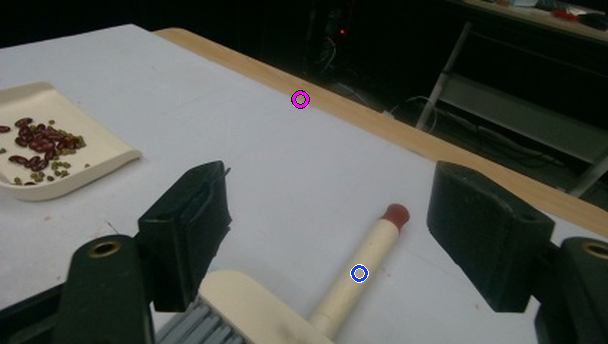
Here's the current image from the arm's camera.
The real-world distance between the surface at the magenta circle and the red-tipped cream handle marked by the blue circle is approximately 314 mm.
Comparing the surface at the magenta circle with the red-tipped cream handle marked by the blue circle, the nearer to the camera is the red-tipped cream handle marked by the blue circle.
